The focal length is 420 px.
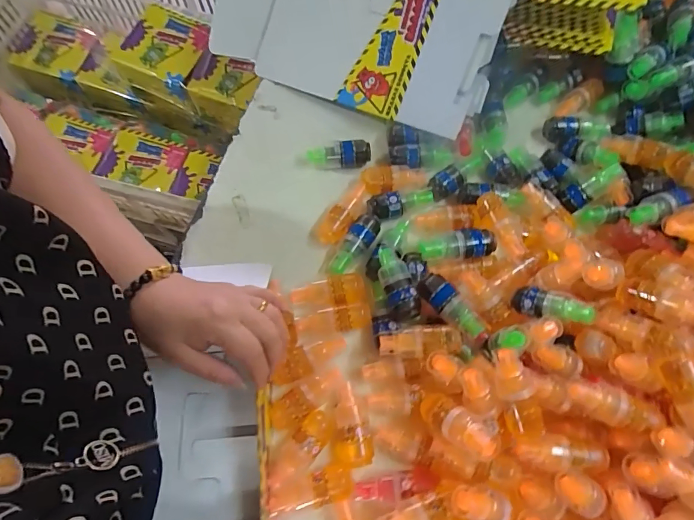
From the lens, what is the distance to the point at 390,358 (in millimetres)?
412

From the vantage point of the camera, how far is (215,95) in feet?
2.332

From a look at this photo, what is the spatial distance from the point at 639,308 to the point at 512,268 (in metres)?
0.126

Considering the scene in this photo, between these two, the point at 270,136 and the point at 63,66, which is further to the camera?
the point at 63,66

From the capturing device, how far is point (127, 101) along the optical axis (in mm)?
835

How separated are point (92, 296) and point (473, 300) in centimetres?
33.3

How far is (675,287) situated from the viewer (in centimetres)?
36.8

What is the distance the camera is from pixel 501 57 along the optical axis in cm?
56.5

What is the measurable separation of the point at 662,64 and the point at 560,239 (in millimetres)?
282

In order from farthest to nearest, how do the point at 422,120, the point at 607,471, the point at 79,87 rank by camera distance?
the point at 79,87
the point at 422,120
the point at 607,471

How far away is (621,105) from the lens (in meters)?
0.540

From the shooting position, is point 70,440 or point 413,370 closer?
point 70,440

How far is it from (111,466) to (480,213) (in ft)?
1.313

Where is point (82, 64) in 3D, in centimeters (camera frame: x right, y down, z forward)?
(-48.7, -35.9, 83.2)

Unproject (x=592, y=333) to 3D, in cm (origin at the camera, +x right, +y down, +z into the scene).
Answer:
(23.8, 7.1, 38.4)

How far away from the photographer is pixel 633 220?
1.421 ft

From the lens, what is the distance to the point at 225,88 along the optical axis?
0.722 metres

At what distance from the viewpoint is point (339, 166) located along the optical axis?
0.532 metres

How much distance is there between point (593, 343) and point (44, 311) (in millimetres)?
431

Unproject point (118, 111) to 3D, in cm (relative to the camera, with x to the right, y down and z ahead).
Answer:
(-44.4, -28.8, 86.6)

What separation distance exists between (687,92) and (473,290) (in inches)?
14.63

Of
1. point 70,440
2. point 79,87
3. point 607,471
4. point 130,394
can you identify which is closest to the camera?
point 70,440

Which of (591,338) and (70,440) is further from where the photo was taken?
(591,338)
